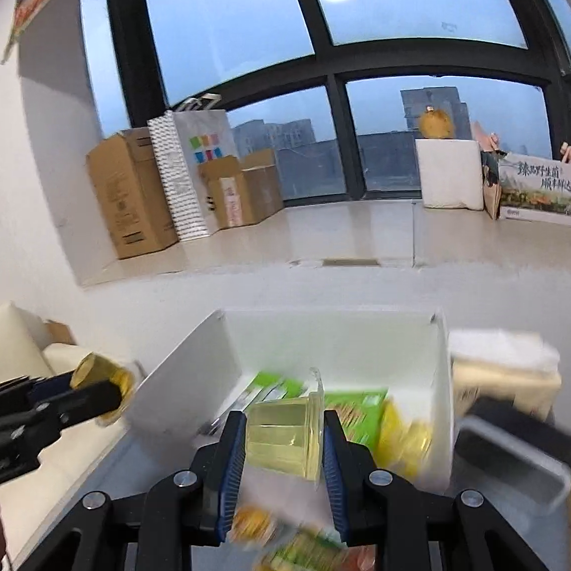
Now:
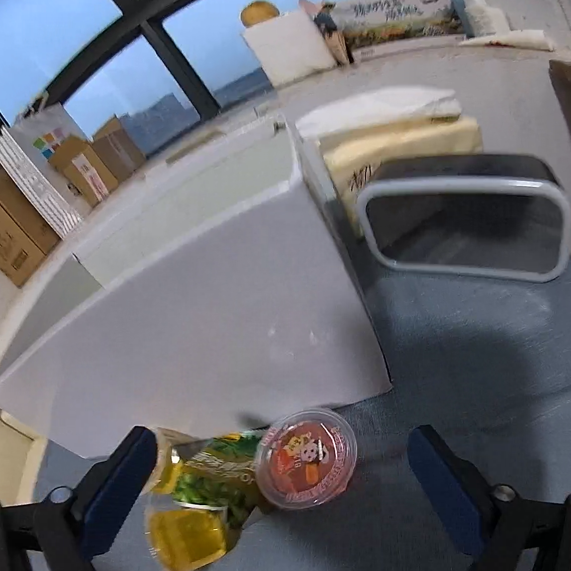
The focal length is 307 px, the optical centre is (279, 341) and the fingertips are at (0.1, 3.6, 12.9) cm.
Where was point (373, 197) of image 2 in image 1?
[468, 427]
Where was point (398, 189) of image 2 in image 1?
[481, 432]
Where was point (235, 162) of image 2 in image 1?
[392, 328]
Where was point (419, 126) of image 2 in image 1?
[523, 373]
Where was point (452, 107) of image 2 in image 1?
[551, 368]
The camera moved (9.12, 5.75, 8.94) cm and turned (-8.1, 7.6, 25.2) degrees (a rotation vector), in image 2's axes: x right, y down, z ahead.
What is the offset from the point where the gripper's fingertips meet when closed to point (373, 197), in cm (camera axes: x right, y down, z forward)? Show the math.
In image 1: (468, 427)
Lens distortion: too large to triangulate
Depth: about 16.4 cm
Right of the camera: about 5.7 cm
Down from the camera: about -8.7 cm
Offset = (right, down, depth) - fingertips = (5.7, -8.7, 16.4) - (0.1, 3.6, 12.9) = (5.6, -12.3, 3.5) cm
Would closing now pinch that exact spot? no
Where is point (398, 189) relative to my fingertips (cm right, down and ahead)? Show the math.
In image 1: (481, 432)
Lens distortion: too large to triangulate
Depth: about 15.0 cm
Right of the camera: about 6.8 cm
Down from the camera: about -8.7 cm
Offset = (right, down, depth) - fingertips = (6.8, -8.7, 15.0) - (0.1, 3.6, 12.9) = (6.7, -12.3, 2.1) cm
Would closing now pinch that exact spot? no
